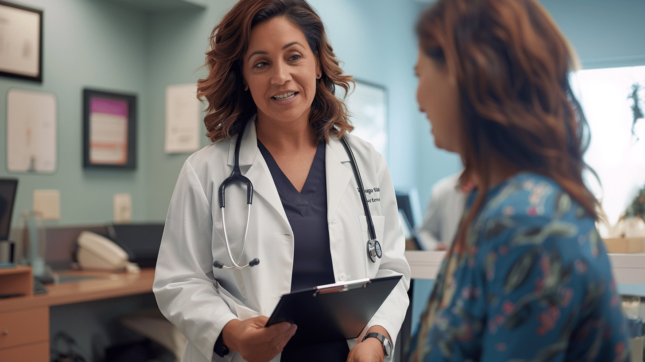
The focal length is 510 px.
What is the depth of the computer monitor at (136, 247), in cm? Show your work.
Opposite edges: (107, 227), (164, 227)
Actual span parallel to the image plane ~ 31.6 cm
Apparent span = 164 - 107 = 57 px
Depth = focal length * actual span / apparent span = 510 * 31.6 / 57 = 282.7 cm
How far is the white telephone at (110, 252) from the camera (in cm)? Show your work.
Opposite edges: (77, 261), (137, 265)
Actual span parallel to the image plane ~ 32.7 cm
Apparent span = sqrt((137 - 77)**2 + (265 - 261)**2) = 60 px
Depth = focal length * actual span / apparent span = 510 * 32.7 / 60 = 277.9 cm
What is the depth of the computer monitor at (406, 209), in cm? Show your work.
Opposite edges: (404, 192), (411, 228)
Actual span parallel to the image plane ~ 15.7 cm
Apparent span = sqrt((411 - 404)**2 + (228 - 192)**2) = 37 px
Depth = focal length * actual span / apparent span = 510 * 15.7 / 37 = 216.4 cm
